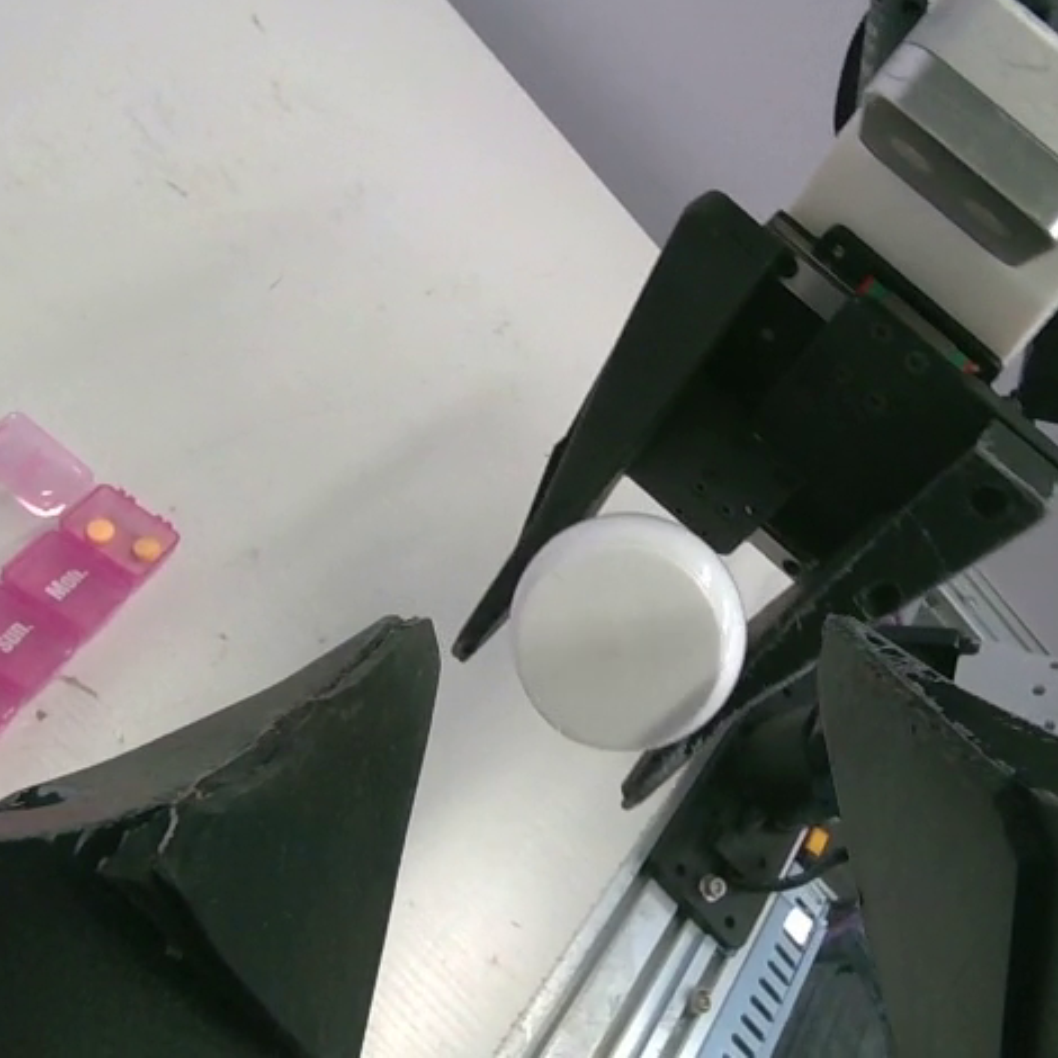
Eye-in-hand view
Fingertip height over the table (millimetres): 283
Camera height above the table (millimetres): 401
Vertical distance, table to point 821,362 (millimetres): 289
